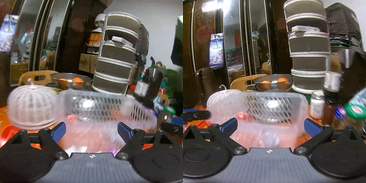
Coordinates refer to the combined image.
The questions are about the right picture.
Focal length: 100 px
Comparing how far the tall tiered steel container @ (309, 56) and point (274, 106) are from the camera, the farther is the tall tiered steel container @ (309, 56).
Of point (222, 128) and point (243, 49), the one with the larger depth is point (243, 49).
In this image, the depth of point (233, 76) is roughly 1.143 metres.
